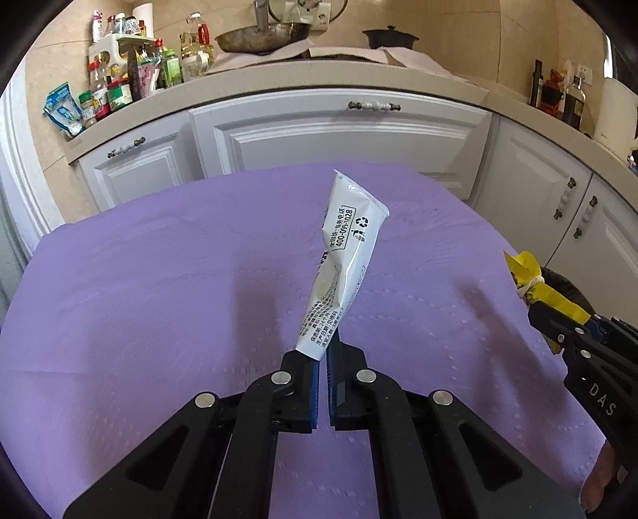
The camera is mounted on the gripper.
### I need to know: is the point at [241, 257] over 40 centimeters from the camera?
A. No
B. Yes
A.

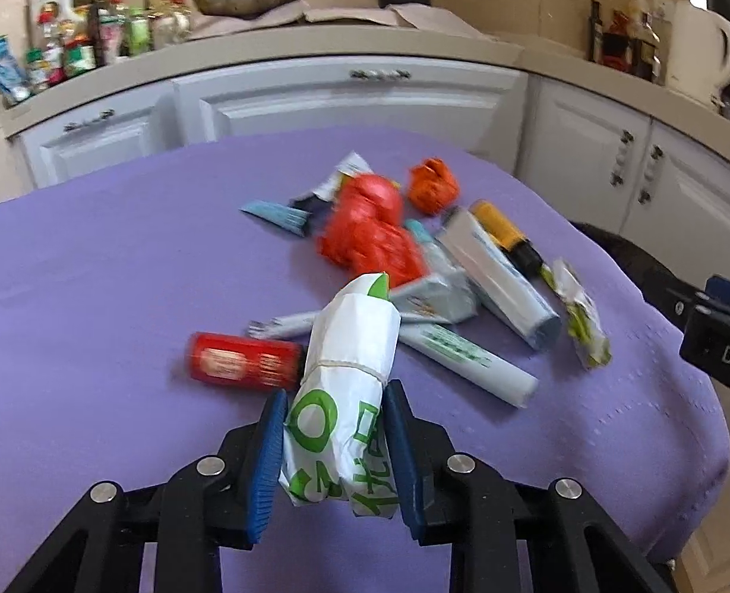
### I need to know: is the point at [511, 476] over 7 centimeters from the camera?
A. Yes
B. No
A.

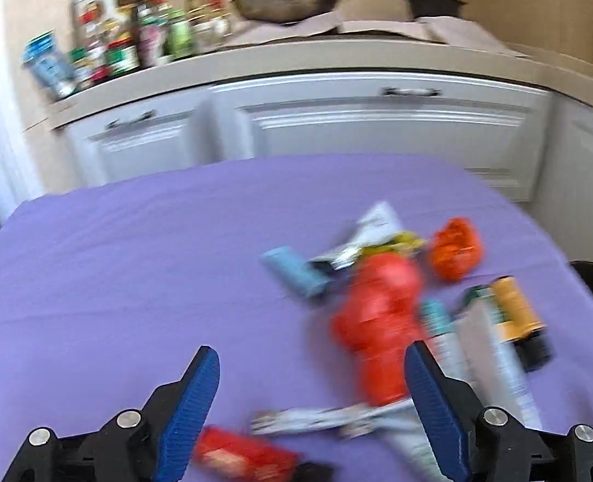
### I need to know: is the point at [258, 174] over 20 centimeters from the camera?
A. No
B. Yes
B.

